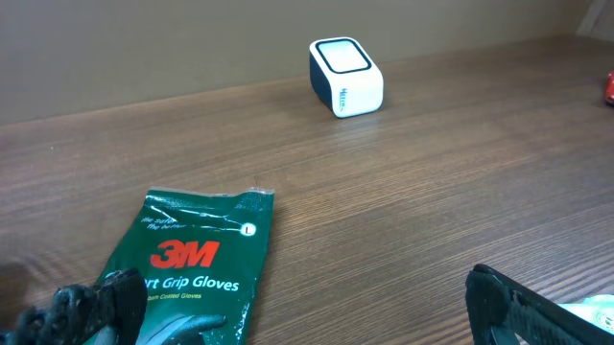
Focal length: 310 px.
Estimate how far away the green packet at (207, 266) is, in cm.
27.0
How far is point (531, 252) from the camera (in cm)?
28.3
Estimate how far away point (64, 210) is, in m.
0.338
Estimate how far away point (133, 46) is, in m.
0.495
